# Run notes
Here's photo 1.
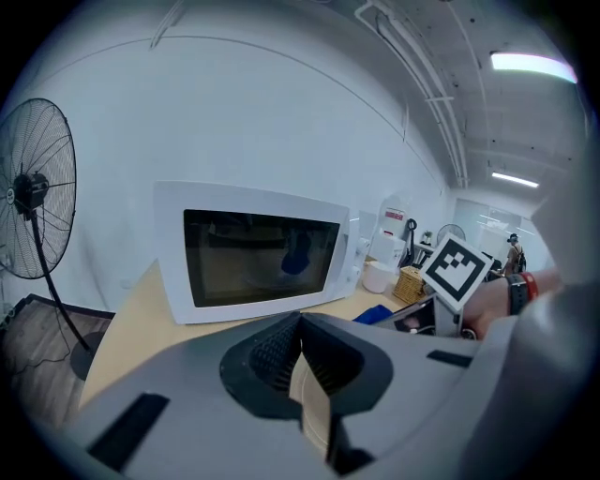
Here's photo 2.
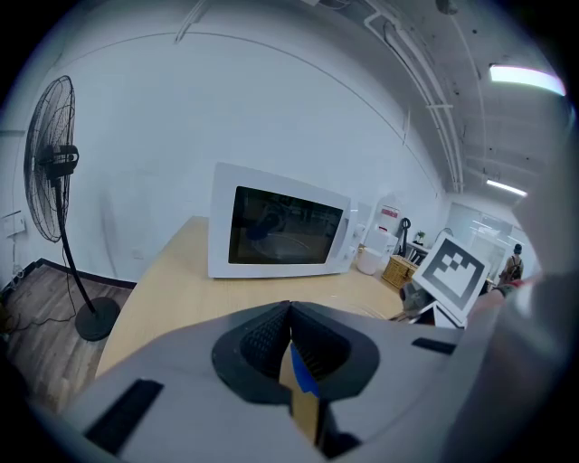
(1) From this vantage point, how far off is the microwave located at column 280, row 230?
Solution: 30.9cm
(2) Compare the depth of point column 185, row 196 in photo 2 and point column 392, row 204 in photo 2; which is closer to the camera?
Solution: point column 185, row 196 in photo 2
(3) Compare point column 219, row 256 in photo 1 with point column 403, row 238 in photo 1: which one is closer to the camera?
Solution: point column 219, row 256 in photo 1
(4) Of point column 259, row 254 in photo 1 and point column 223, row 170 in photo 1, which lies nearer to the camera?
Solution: point column 259, row 254 in photo 1
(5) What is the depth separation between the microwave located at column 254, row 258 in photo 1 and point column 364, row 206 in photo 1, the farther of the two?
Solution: 111.1cm
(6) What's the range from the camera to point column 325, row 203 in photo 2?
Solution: 32.4cm
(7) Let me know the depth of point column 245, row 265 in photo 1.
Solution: 22.5cm
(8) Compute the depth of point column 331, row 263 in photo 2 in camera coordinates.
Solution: 41.1cm
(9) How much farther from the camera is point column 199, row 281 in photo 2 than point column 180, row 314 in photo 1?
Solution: 8.3cm
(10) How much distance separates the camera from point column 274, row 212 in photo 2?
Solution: 28.6cm
